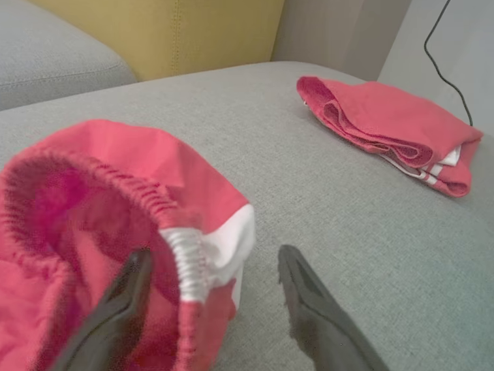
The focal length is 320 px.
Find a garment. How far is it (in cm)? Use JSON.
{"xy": [391, 122], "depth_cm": 32.3}
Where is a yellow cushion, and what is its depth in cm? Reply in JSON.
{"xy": [182, 26], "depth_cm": 55.1}
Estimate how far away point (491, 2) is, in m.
0.643
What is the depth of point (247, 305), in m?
0.173
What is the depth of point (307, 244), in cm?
21.3
